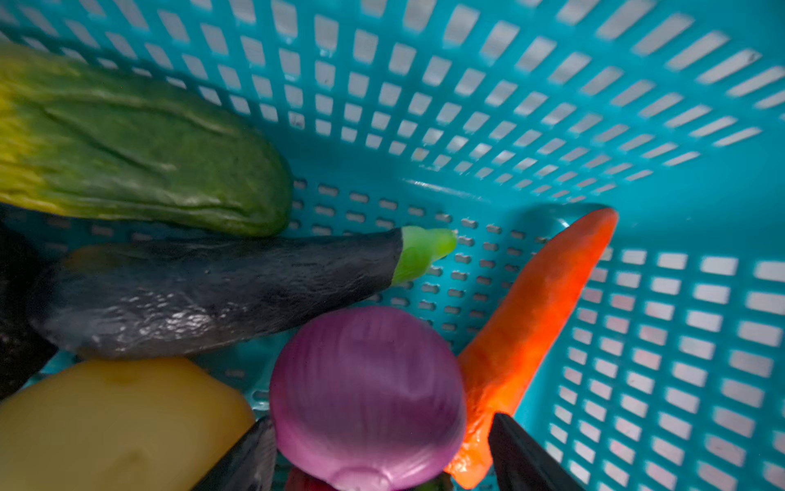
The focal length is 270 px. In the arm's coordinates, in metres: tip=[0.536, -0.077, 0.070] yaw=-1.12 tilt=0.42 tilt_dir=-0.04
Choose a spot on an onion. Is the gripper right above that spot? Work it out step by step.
Onion: at (368, 383)
Where the gripper would land: (379, 428)
Offset right in the picture ≈ -0.005 m
Offset up in the picture ≈ 0.019 m
Picture right, in the arm's axes = (cos(yaw), sin(yaw)) = (cos(-1.12), sin(-1.12)) = (0.436, -0.900)
Picture up, in the arm's axes = (-sin(yaw), cos(yaw)) = (0.900, 0.436)
Move = offset right · picture right + offset up · picture up = -0.005 · (0.436, -0.900) + 0.019 · (0.900, 0.436) = (0.015, 0.013) m
New position = tip + move = (0.536, -0.077) + (0.015, 0.013) = (0.551, -0.064) m
Distance to move = √(0.015² + 0.013²) = 0.01985 m
Lined up (within 0.02 m)? 0.01985 < 0.02, so yes
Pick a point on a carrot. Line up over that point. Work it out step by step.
Carrot: at (543, 305)
Where the gripper would land: (379, 428)
Offset right in the picture ≈ 0.080 m
Offset up in the picture ≈ 0.032 m
Picture right, in the arm's axes = (cos(yaw), sin(yaw)) = (cos(-1.12), sin(-1.12)) = (0.436, -0.900)
Picture up, in the arm's axes = (-sin(yaw), cos(yaw)) = (0.900, 0.436)
Move = offset right · picture right + offset up · picture up = 0.080 · (0.436, -0.900) + 0.032 · (0.900, 0.436) = (0.064, -0.058) m
New position = tip + move = (0.536, -0.077) + (0.064, -0.058) = (0.600, -0.135) m
Distance to move = √(0.064² + (-0.058)²) = 0.086 m
Lined up before moving (within 0.02 m)? 0.086 ≥ 0.02, so no
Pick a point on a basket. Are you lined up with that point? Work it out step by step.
Basket: at (638, 127)
Where the gripper would land: (379, 428)
Offset right in the picture ≈ 0.080 m
Offset up in the picture ≈ 0.092 m
Picture right, in the arm's axes = (cos(yaw), sin(yaw)) = (cos(-1.12), sin(-1.12)) = (0.436, -0.900)
Picture up, in the arm's axes = (-sin(yaw), cos(yaw)) = (0.900, 0.436)
Move = offset right · picture right + offset up · picture up = 0.080 · (0.436, -0.900) + 0.092 · (0.900, 0.436) = (0.118, -0.032) m
New position = tip + move = (0.536, -0.077) + (0.118, -0.032) = (0.654, -0.109) m
Distance to move = √(0.118² + (-0.032)²) = 0.122 m
Lined up (within 0.02 m)? 0.122 ≥ 0.02, so no
